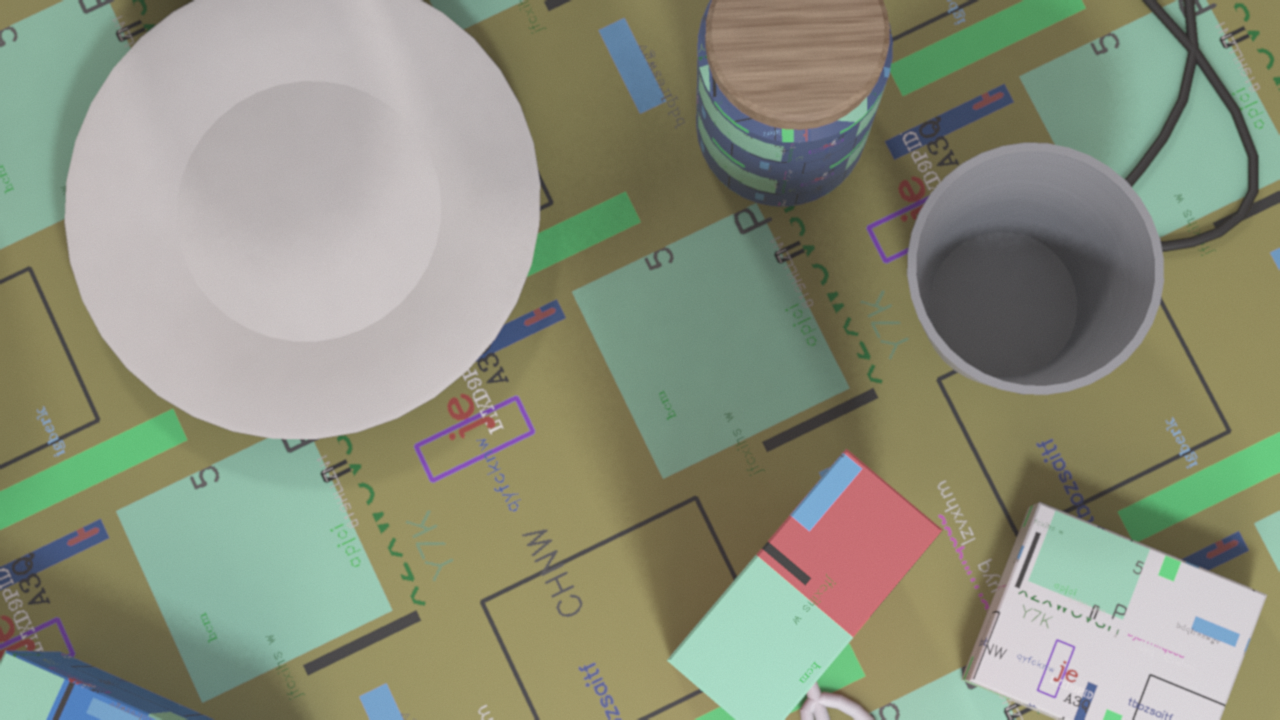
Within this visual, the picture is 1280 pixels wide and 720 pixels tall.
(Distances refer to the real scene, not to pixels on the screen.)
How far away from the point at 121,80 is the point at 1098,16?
0.38 m

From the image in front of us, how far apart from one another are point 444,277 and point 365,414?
0.204 ft

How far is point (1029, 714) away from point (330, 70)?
0.37m

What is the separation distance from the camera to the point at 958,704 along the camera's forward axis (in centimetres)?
83.7

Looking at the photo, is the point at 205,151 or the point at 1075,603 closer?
the point at 1075,603

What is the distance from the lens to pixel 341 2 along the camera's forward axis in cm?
86.2

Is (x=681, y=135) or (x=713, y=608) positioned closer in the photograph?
(x=713, y=608)

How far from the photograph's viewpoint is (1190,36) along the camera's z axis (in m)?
0.87

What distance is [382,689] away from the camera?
2.762 feet

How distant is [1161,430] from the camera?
849mm

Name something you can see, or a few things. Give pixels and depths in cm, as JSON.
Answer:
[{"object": "jar", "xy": [789, 93], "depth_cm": 73.5}, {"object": "cup", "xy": [1035, 269], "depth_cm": 85.5}]

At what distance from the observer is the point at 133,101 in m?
0.86

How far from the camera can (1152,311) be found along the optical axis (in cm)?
77.2

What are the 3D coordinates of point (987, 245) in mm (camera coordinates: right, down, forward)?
(135, -44, 856)

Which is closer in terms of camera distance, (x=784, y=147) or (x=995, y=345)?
(x=784, y=147)

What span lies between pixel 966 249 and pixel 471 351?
0.641ft

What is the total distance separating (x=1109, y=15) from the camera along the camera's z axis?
87.2 cm

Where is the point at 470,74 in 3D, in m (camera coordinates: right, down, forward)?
(-0.066, -0.111, 0.857)
